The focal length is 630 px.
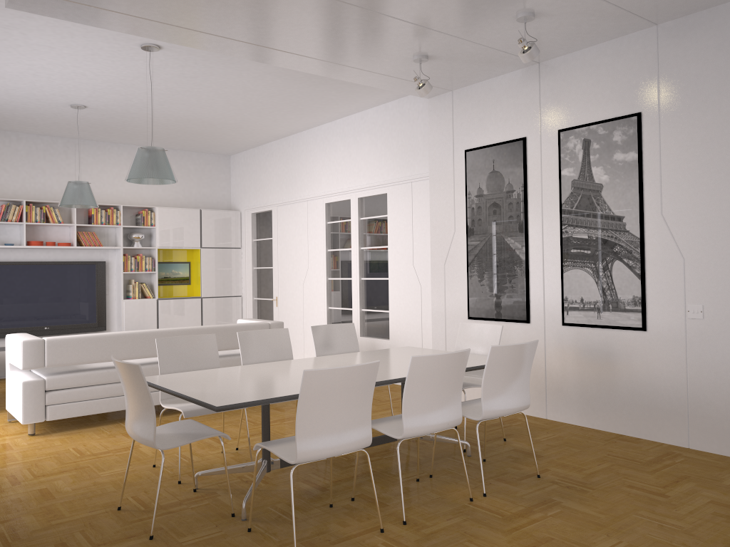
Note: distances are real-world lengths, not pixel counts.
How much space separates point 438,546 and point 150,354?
386cm

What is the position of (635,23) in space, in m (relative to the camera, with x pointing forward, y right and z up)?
(5.00, 2.14, 1.87)

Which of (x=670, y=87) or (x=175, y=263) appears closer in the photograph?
(x=670, y=87)

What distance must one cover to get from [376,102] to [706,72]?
4.00 metres

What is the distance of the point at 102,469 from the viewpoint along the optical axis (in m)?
4.55

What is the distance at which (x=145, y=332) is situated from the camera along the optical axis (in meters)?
6.10

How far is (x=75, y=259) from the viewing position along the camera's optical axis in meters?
9.58

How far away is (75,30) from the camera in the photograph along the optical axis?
5407 millimetres

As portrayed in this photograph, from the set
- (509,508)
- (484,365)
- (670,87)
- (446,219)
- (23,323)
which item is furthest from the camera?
(23,323)

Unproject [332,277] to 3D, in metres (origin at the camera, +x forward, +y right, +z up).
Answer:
(8.91, -0.46, -0.24)

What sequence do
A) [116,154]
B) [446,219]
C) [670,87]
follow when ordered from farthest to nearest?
[116,154] > [446,219] > [670,87]

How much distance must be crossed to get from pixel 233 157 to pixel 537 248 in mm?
6808

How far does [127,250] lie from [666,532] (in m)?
8.75

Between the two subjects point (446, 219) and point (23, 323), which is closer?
point (446, 219)

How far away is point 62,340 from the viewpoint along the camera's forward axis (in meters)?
5.64

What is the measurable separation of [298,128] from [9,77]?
3.78 m

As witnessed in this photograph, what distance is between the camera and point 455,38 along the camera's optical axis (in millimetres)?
5247

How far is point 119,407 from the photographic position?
5.94 meters

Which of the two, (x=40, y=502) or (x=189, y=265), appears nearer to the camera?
(x=40, y=502)

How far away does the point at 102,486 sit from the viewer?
4.19m

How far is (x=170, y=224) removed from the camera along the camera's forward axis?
401 inches

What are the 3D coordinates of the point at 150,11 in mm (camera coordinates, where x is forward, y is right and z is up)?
(4624, -1567, 1820)

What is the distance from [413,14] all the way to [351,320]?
4.69m
